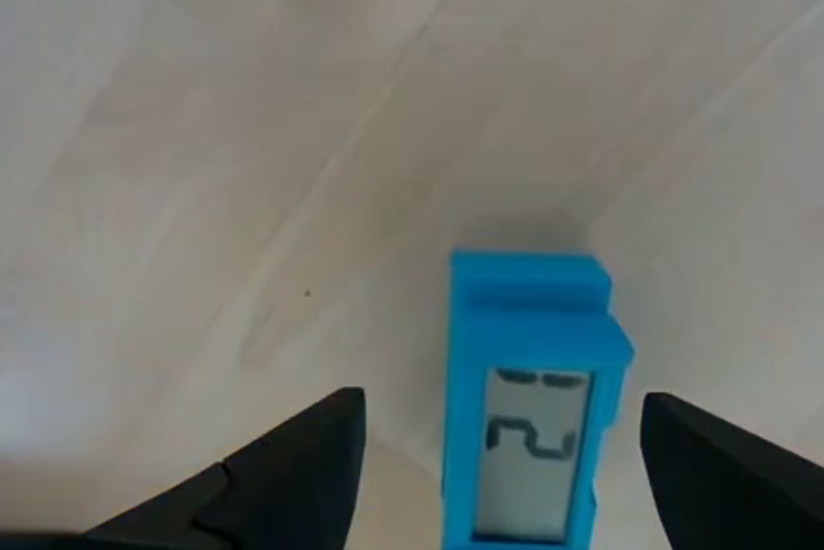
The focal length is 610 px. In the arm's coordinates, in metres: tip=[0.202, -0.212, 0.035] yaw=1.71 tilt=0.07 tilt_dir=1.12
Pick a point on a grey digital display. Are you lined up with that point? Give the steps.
Grey digital display: at (528, 417)
Going straight down, the gripper lands at: (491, 379)
Offset right in the picture ≈ 0.008 m
Offset up in the picture ≈ -0.009 m
Picture right, in the arm's axes = (cos(yaw), sin(yaw)) = (cos(1.71), sin(1.71)) = (-0.139, 0.990)
Picture up, in the arm's axes = (-sin(yaw), cos(yaw)) = (-0.990, -0.139)
Move = offset right × picture right + offset up × picture up = 0.008 × (-0.139, 0.990) + (-0.009) × (-0.990, -0.139) = (0.008, 0.009) m
Target = tip + move = (0.202, -0.212) + (0.008, 0.009) = (0.210, -0.203) m
Distance to move = √(0.008² + 0.009²) = 0.012 m
Lined up (within 0.02 m)? 0.012 < 0.02, so yes
